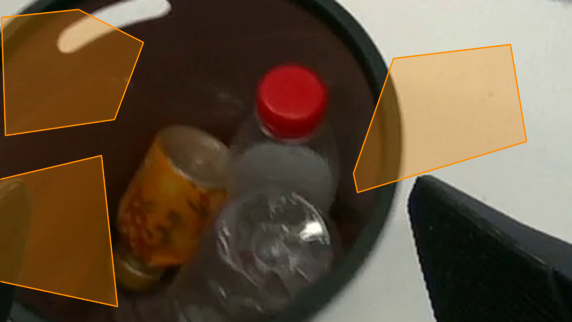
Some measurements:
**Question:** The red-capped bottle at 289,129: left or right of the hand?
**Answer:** Right

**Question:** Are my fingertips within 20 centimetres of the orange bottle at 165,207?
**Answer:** Nope

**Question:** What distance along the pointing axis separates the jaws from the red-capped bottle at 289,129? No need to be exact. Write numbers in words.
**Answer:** Ten centimetres

